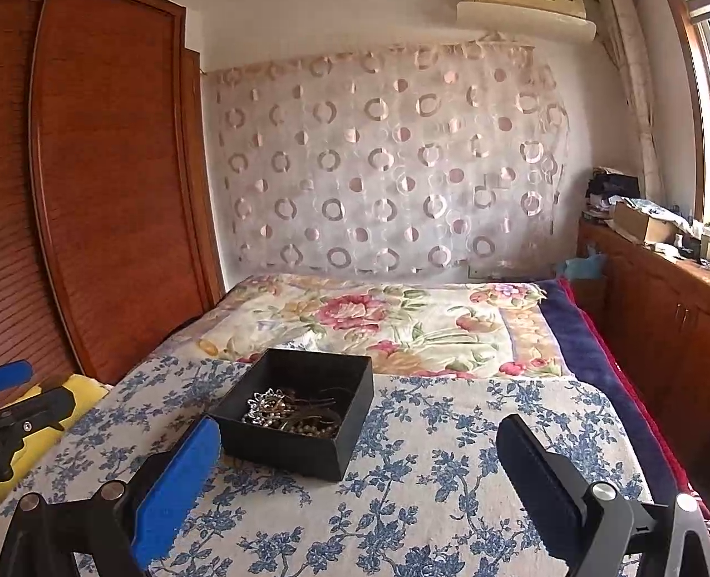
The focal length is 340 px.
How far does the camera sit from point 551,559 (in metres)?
0.16

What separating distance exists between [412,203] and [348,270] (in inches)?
24.12

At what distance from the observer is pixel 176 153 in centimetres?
119.5

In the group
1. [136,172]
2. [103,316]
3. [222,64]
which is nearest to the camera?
[103,316]

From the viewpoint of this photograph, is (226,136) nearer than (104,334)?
No

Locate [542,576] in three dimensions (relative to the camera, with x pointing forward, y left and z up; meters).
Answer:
(0.151, -0.136, -0.201)

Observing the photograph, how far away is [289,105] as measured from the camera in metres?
1.97

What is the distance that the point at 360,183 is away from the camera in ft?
6.80

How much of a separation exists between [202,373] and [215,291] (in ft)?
4.01

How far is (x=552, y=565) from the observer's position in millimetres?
156

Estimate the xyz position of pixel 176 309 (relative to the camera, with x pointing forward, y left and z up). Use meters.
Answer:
(1.244, 0.718, -0.069)

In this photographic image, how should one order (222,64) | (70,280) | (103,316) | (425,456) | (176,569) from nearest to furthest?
(176,569)
(425,456)
(70,280)
(103,316)
(222,64)

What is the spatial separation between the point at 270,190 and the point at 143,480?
2296 millimetres

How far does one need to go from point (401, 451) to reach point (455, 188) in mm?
1934

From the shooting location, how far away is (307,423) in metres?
0.33

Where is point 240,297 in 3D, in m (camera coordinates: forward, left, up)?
(1.399, 0.484, -0.034)

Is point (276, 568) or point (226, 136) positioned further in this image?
point (226, 136)

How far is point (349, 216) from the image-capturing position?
216.1 centimetres

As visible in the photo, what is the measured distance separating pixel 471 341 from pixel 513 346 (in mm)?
136

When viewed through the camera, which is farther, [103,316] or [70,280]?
[103,316]

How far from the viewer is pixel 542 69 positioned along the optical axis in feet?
5.14

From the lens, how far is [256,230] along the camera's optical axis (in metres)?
2.30

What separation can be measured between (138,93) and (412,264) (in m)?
1.81
